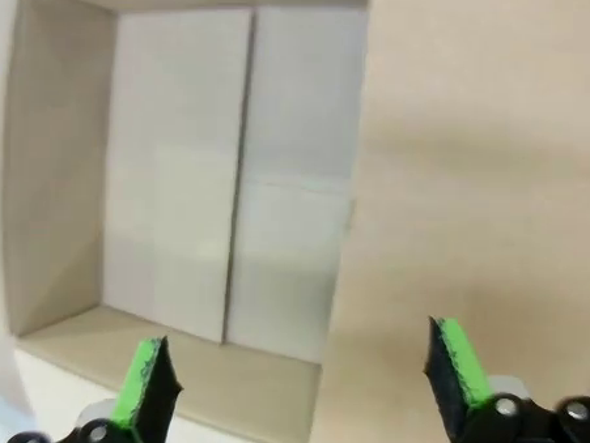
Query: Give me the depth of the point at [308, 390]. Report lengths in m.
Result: Roughly 0.287 metres.
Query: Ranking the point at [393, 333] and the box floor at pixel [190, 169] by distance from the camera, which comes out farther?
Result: The box floor at pixel [190, 169].
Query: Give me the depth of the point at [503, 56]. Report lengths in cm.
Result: Roughly 17.2 centimetres.
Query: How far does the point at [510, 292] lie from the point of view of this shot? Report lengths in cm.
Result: Roughly 18.2 centimetres.
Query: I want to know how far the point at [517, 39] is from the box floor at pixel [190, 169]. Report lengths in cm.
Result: Roughly 24.0 centimetres.
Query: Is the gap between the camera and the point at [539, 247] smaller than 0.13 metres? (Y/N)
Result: N.
